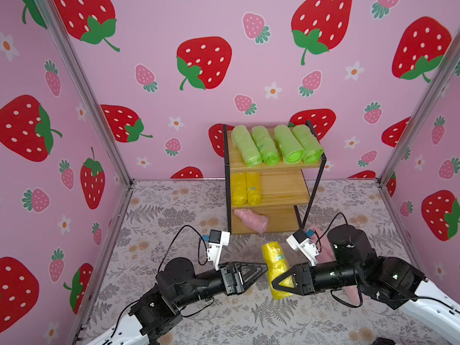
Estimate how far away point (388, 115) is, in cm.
103.1
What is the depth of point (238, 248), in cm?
101.2
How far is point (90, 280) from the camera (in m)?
0.974
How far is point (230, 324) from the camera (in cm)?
84.1
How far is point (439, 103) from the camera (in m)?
0.944
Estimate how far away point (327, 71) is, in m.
0.898
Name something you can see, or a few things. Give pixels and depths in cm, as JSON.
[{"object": "green roll", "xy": [311, 150], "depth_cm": 77.5}, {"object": "green roll", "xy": [293, 153], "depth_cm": 78.3}]
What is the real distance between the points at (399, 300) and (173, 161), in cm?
97.8
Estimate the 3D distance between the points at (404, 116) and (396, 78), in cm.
18.4
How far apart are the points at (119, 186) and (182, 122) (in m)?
0.434
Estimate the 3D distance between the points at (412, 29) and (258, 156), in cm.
60.8
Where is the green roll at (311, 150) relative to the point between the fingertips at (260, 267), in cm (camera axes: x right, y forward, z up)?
15.8, 14.2, 30.6
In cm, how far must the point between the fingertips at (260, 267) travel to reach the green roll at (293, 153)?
35.1
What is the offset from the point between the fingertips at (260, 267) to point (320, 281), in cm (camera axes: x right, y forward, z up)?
12.2, -6.3, -1.7
